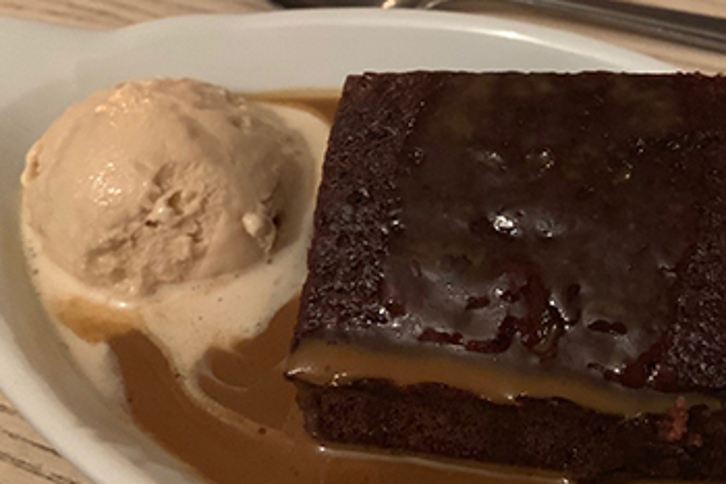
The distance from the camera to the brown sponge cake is 7.5 inches.
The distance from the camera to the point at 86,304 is 9.3 inches.
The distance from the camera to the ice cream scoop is 9.4 inches.
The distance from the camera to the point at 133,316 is 9.3 inches.
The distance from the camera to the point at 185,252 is 9.3 inches.
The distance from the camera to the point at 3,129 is 9.9 inches.
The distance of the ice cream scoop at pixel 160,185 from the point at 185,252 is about 0.7 inches.
